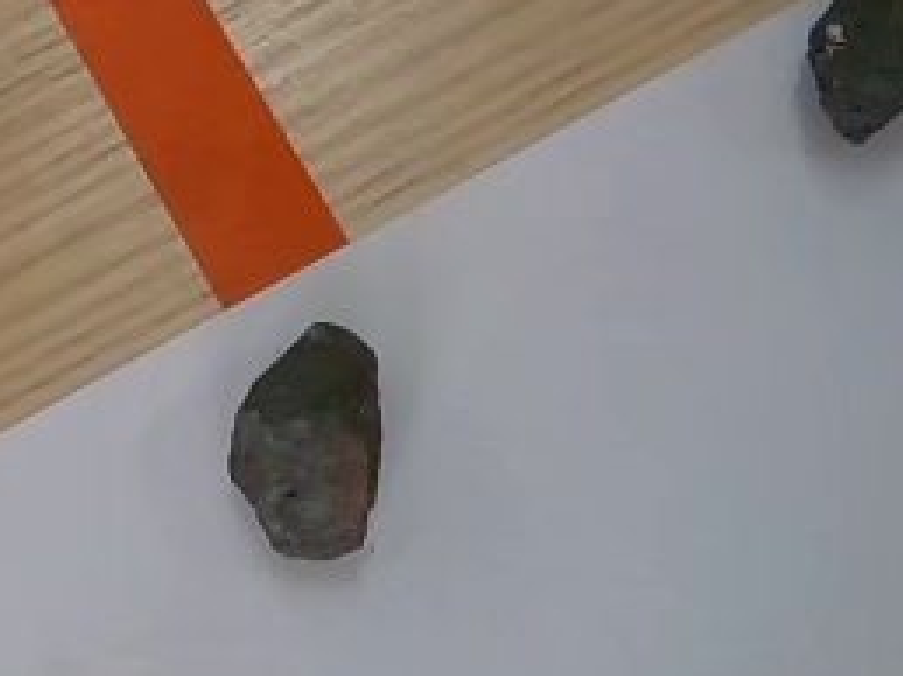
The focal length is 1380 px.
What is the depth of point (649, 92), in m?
0.198
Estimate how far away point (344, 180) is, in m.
0.195
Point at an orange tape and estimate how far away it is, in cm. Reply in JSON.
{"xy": [225, 169], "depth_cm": 19.5}
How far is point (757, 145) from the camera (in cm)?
19.6
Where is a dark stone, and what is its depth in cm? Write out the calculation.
Pixel: (309, 425)
Opposite edges: (304, 338), (304, 558)
Size in pixels = 558 - 338 = 220 px
Real size: about 2.8 cm
Depth = focal length * real size / size in pixels = 1380 * 2.8 / 220 = 17.6 cm
